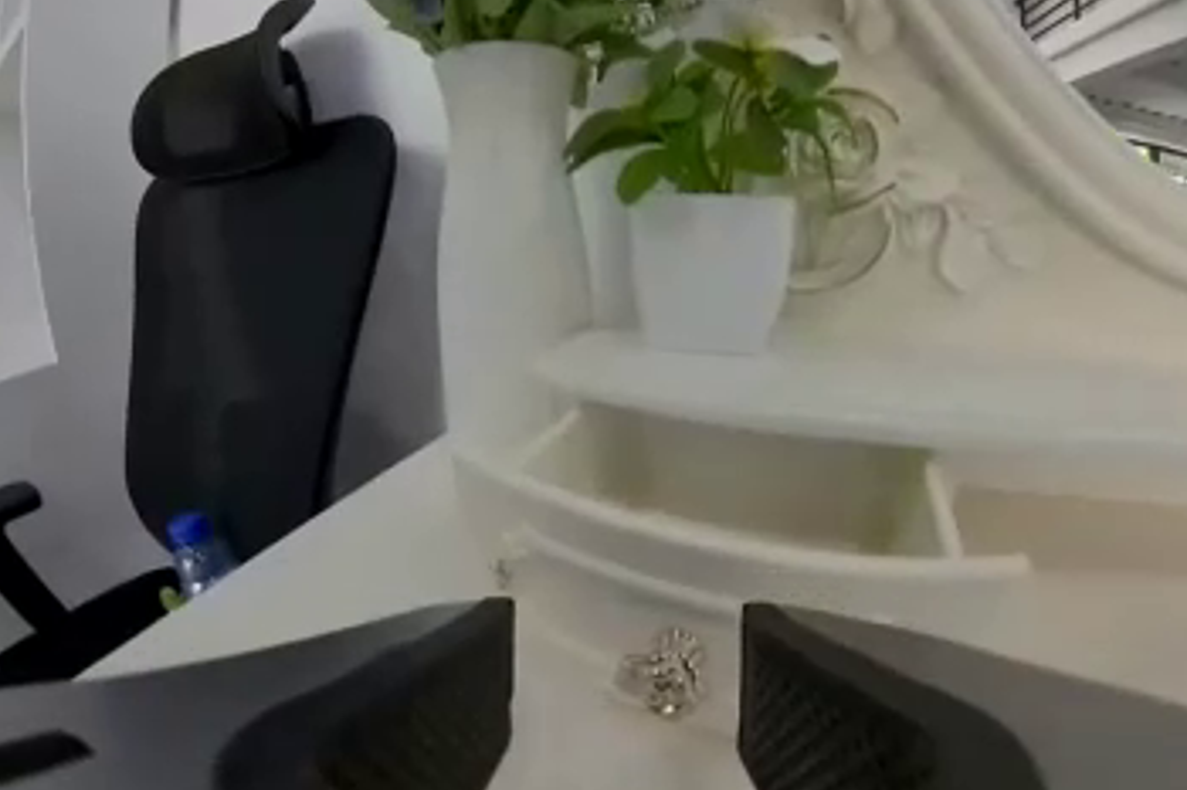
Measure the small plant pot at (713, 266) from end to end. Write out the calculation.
Real size ≈ 6.3 cm
Opposite edges: (632, 267), (788, 276)
Apparent size = sqrt((788 - 632)^2 + (276 - 267)^2) = 156 px
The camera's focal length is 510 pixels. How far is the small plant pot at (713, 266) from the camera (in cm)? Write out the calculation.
Distance = focal length * real size / apparent size = 510 * 6.3 / 156 = 20.6 cm
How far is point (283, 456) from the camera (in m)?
0.411
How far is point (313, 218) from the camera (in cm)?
41.3
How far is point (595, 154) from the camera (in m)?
0.191
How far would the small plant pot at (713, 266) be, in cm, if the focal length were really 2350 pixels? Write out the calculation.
Distance = focal length * real size / apparent size = 2350 * 6.3 / 156 = 94.9 cm
